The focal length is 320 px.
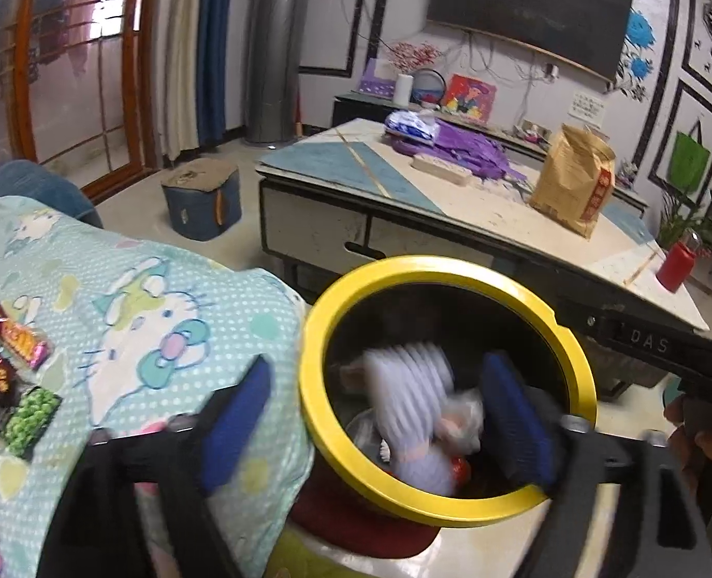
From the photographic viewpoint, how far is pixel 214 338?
0.540 ft

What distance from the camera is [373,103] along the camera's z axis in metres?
1.596

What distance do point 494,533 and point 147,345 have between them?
64.2 centimetres

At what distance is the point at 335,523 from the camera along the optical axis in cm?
34.6

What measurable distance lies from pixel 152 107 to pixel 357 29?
1.465 metres

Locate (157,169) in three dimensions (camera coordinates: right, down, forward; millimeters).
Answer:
(-1317, -768, 1697)

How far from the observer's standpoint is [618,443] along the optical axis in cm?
6.0

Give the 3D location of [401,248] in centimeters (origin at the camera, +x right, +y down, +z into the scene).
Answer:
(10.3, -9.4, 72.3)

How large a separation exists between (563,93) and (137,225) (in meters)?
2.508

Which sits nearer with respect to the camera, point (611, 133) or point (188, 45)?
point (188, 45)

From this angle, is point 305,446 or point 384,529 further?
point 384,529

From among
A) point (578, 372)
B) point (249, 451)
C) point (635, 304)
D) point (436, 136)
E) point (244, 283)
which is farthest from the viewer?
point (436, 136)

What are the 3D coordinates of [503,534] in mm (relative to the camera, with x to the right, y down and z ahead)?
(273, 480, 431)

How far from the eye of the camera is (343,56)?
1844 millimetres

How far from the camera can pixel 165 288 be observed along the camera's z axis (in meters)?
0.189

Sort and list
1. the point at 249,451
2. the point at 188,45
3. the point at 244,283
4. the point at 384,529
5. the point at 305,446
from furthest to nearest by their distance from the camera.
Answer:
1. the point at 188,45
2. the point at 384,529
3. the point at 244,283
4. the point at 305,446
5. the point at 249,451

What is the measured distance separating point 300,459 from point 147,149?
221.5 centimetres

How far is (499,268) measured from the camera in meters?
0.647

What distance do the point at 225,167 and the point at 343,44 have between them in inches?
56.48

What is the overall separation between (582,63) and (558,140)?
4.618 ft

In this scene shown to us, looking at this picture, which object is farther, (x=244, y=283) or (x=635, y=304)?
(x=635, y=304)

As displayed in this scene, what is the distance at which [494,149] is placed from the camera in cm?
97.1

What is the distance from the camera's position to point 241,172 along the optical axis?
67.52 inches
